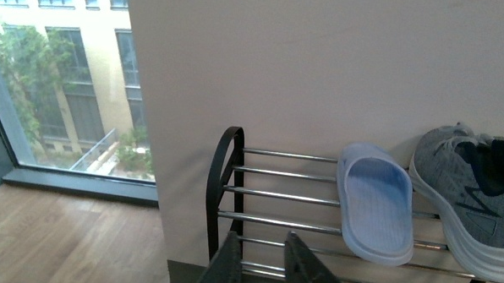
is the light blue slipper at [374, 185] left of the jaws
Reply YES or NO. NO
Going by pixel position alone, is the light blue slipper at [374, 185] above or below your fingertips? above
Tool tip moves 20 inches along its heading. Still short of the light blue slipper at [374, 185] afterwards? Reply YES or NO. NO
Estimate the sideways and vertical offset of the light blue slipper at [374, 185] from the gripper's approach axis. 7.4 inches to the right / 7.5 inches down
